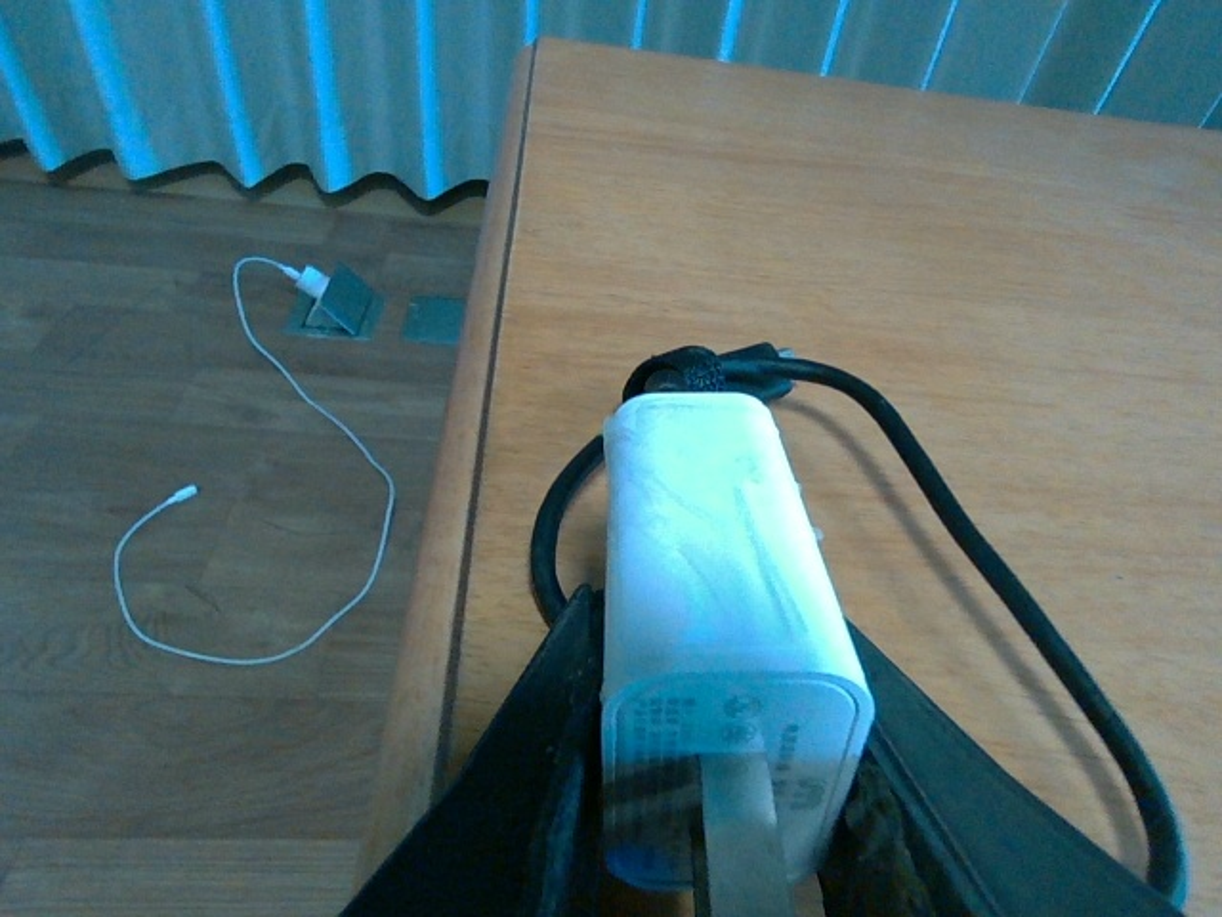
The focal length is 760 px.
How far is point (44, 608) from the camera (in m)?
0.70
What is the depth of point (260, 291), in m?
1.13
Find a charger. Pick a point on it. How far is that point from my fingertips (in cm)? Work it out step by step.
Where the fingertips would meet: pixel (687, 608), depth ≈ 10.2 cm
Charger: pixel (736, 696), depth ≈ 6.8 cm
Forward = object depth - fingertip depth = 6.8 - 10.2 = -3.4 cm
Right of the fingertips ≈ 0.1 cm
Down from the fingertips ≈ 0.2 cm
Total distance = sqrt(forward^2 + right^2 + down^2) = sqrt((-3.4)^2 + 0.1^2 + 0.2^2) = 3.4 cm
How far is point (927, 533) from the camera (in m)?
0.15
